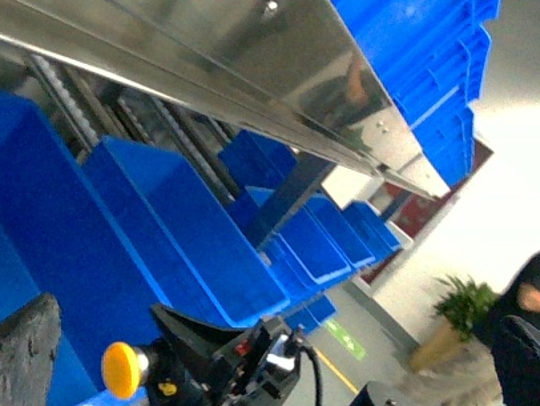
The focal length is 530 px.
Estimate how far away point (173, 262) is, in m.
0.83
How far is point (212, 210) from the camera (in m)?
0.98
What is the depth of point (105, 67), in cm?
28.9
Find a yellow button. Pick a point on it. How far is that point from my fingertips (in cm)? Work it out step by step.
Where the fingertips would meet: pixel (272, 312), depth ≈ 10.2 cm
Yellow button: pixel (123, 373), depth ≈ 36.0 cm
Ahead = object depth - fingertip depth = 36.0 - 10.2 = 25.8 cm
Right of the fingertips ≈ -7.9 cm
Down from the fingertips ≈ 9.6 cm
Straight-line distance = sqrt(ahead^2 + right^2 + down^2) = sqrt(25.8^2 + (-7.9)^2 + 9.6^2) = 28.6 cm
